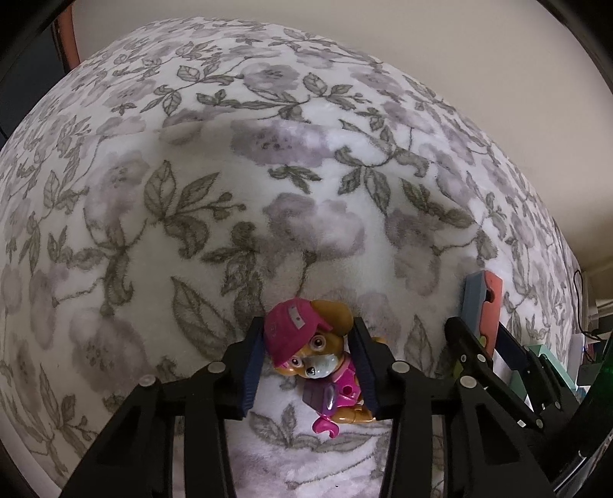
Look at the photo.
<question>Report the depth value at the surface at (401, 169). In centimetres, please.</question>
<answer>17.6 cm or so.</answer>
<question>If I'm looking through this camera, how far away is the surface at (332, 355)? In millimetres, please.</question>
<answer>The camera is 101 mm from the surface at (332, 355).</answer>
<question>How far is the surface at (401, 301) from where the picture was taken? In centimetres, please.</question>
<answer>Somewhere near 14.9 cm.</answer>
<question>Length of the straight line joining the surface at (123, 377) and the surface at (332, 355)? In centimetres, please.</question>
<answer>Approximately 12.7 cm.</answer>
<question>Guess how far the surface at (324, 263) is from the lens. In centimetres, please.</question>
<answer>The surface at (324, 263) sits about 14.5 cm away.</answer>
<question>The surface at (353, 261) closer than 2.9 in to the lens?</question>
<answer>nope</answer>
